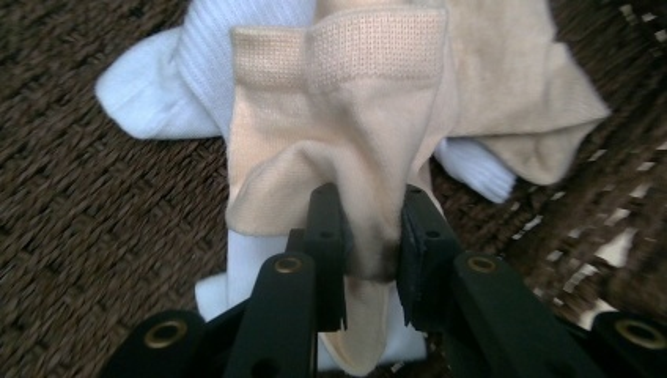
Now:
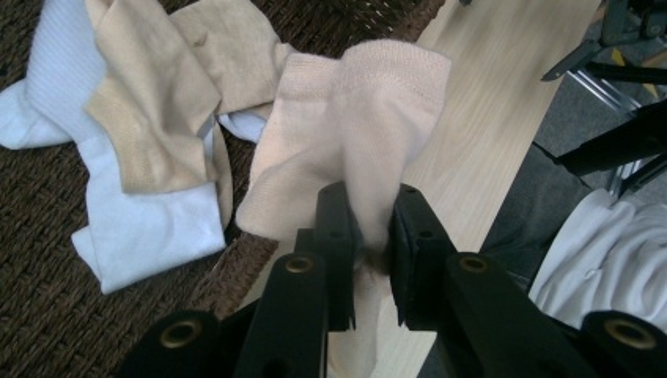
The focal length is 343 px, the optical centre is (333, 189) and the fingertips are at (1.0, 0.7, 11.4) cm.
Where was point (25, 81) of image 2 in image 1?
[180, 34]
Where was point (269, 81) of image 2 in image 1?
[534, 102]
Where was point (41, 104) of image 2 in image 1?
[195, 76]
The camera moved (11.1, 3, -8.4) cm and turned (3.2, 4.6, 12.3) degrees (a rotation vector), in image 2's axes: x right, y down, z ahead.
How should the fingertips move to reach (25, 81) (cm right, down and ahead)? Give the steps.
Match in image 1: (180, 34)
Lens distortion: small
Corrected for the turn = (180, 34) rotated by (-3.2, -4.6, -12.3) degrees = (121, 90)
Shift in x = 121 - 25 = 96 px
Pixels from centre = 121 - 333 = -212 px
Depth = (focal length * move right - pixels from centre * move ahead) / shift = (343 * 11.1 - (-212) * (-8.4)) / 96 = (3807.3 - 1780.8) / 96 = 2026.5 / 96 = 21.1 cm
Right of the camera: about -19.2 cm
Down from the camera: about -6.7 cm
Offset = (right, down, depth) - fingertips = (-19.2, -6.7, 21.1) - (1.0, 0.7, 11.4) = (-20.2, -7.4, 9.7) cm
If I closed now, would that point be between the fingertips? no
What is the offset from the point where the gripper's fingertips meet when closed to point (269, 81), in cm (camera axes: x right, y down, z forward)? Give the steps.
Match in image 1: (534, 102)
Lens distortion: small
Corrected for the turn = (534, 102) rotated by (-3.2, -4.6, -12.3) degrees = (477, 89)
Shift in x = 477 - 269 = 208 px
Pixels from centre = 477 - 333 = 144 px
Depth = (focal length * move right - pixels from centre * move ahead) / shift = (343 * 11.1 - 144 * (-8.4)) / 208 = (3807.3 - (-1209.6)) / 208 = 5016.9 / 208 = 24.1 cm
Right of the camera = (x - centre x) * depth / focal length = (269 - 333) * 24.1 / 343 = -4.5 cm
Down from the camera = (y - centre y) * depth / focal length = (81 - 189) * 24.1 / 343 = -7.6 cm
Offset = (right, down, depth) - fingertips = (-4.5, -7.6, 24.1) - (1.0, 0.7, 11.4) = (-5.5, -8.3, 12.7) cm
If I closed now, would that point be between the fingertips? no
